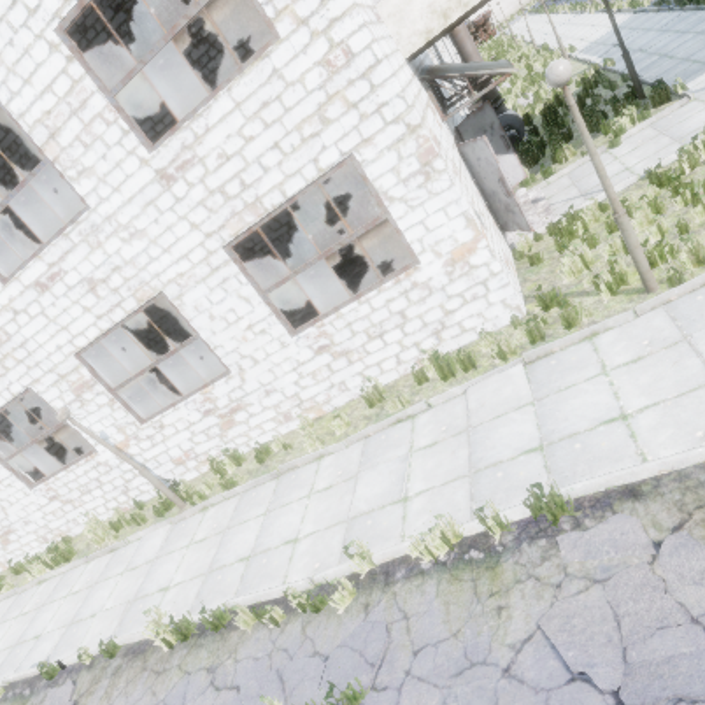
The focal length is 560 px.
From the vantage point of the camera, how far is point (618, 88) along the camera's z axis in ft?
60.8

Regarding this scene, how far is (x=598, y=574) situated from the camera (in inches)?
203

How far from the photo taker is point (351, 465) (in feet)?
30.9

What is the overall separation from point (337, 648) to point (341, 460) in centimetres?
389

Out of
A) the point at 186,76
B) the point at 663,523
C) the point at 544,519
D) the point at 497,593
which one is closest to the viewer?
the point at 663,523

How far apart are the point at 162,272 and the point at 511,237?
7651 millimetres

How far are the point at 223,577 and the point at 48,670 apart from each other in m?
3.89

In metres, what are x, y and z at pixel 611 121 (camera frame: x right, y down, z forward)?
(6.52, -5.74, 14.97)

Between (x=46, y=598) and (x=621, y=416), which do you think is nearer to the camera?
(x=621, y=416)

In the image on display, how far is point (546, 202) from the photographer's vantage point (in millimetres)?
13549

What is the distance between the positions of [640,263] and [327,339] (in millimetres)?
5405

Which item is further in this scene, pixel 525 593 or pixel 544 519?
pixel 544 519

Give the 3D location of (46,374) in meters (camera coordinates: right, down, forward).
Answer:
(-6.84, 0.53, 12.36)

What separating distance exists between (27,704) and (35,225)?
56.2ft

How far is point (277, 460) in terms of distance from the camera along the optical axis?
11.3 metres

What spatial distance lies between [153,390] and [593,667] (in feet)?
52.1

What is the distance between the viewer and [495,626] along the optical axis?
209 inches

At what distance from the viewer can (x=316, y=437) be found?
1059cm

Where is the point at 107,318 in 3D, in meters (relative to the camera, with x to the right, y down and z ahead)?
(-4.98, -0.65, 11.40)

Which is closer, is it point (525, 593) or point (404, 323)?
point (525, 593)

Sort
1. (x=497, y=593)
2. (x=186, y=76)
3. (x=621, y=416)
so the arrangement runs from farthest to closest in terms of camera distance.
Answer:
(x=186, y=76) > (x=621, y=416) > (x=497, y=593)

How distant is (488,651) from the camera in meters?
5.13

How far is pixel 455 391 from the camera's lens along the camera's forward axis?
9187 mm
